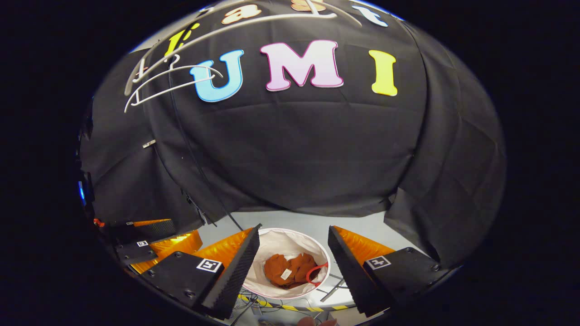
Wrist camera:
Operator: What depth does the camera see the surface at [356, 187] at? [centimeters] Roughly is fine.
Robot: 86
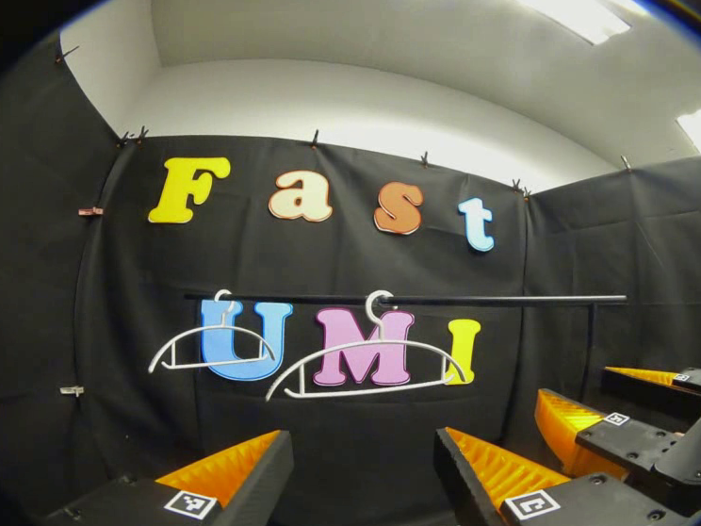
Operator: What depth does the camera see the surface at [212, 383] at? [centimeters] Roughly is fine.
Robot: 85
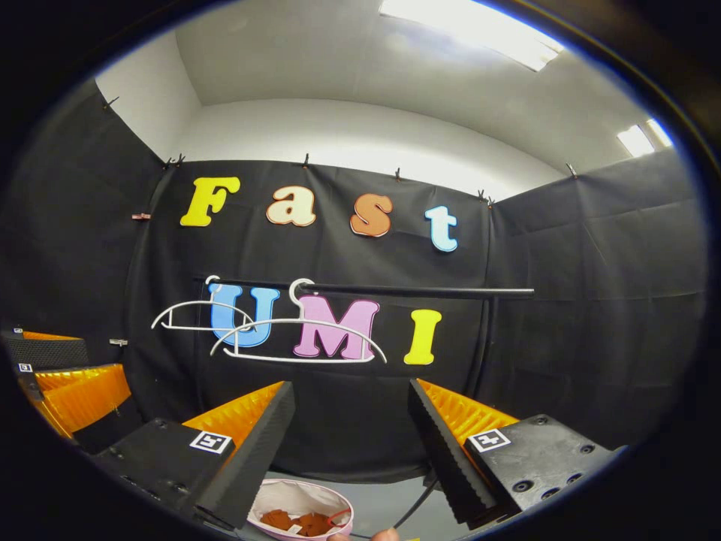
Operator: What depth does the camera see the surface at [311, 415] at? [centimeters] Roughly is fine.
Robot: 83
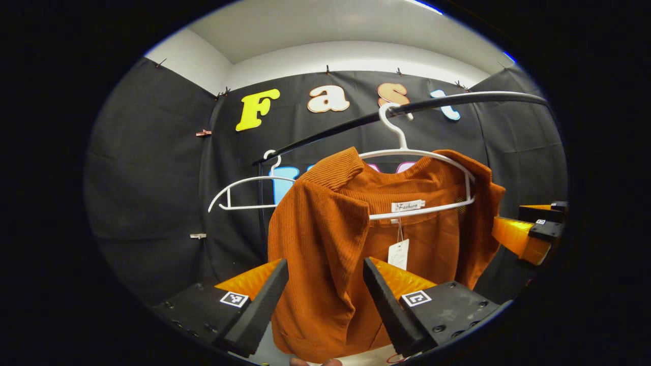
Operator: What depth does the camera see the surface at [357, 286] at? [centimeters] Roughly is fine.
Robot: 21
